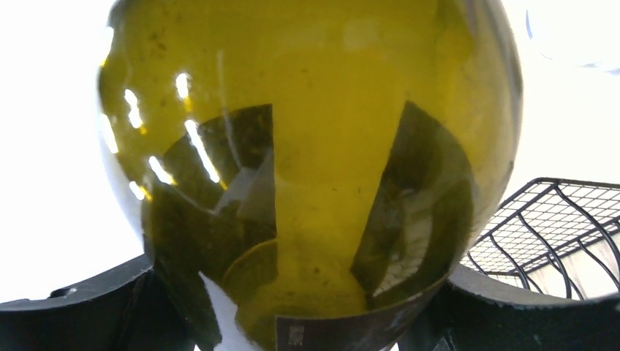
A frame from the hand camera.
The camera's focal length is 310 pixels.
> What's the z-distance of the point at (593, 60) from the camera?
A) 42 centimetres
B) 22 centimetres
B
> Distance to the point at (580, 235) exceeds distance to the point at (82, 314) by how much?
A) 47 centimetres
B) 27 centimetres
B
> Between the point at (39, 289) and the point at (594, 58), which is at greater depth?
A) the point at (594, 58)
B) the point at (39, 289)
B
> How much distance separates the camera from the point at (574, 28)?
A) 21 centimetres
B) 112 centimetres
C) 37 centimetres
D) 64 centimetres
A
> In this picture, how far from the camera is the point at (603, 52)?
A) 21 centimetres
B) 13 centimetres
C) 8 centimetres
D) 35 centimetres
A
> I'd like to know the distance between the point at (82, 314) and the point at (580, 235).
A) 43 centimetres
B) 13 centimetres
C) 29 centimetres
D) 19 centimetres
A
